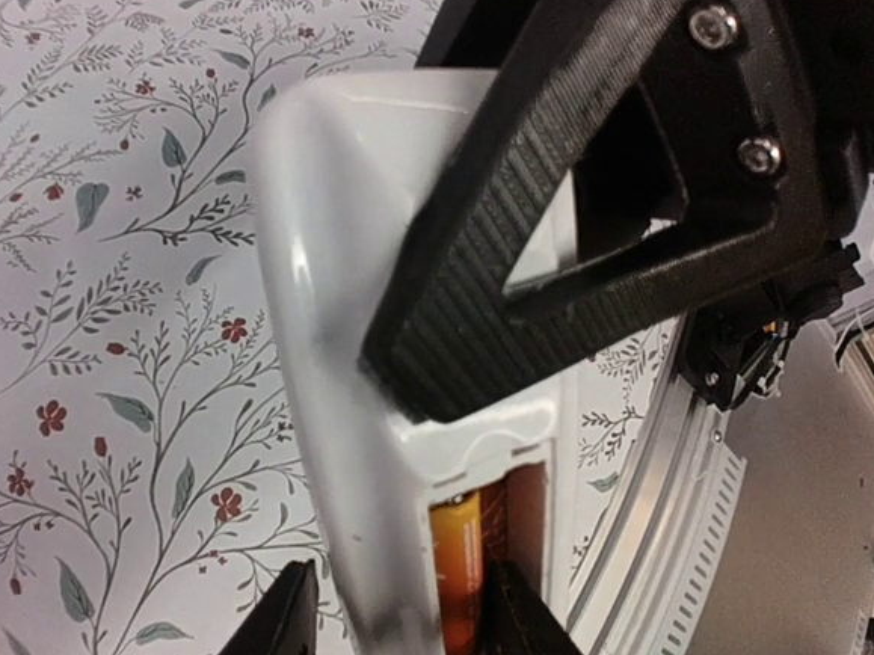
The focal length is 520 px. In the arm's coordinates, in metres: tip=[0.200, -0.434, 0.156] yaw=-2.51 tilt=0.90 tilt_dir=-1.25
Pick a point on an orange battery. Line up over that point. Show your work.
Orange battery: pixel (455, 521)
Going straight down, the gripper lands at: (400, 587)
Offset right in the image ~ -0.001 m
Offset up in the image ~ 0.013 m
Image right, in the arm's axes = (cos(yaw), sin(yaw)) = (cos(-2.51), sin(-2.51)) = (-0.807, -0.590)
Image up, in the arm's axes = (-sin(yaw), cos(yaw)) = (0.590, -0.807)
Move = offset right * image right + offset up * image up = -0.001 * (-0.807, -0.590) + 0.013 * (0.590, -0.807) = (0.008, -0.010) m
Goal = tip + move = (0.200, -0.434) + (0.008, -0.010) = (0.208, -0.444) m
Length of the move = sqrt(0.008**2 + (-0.010)**2) = 0.013 m
Already lined up (within 0.02 m)? 0.013 < 0.02, so yes
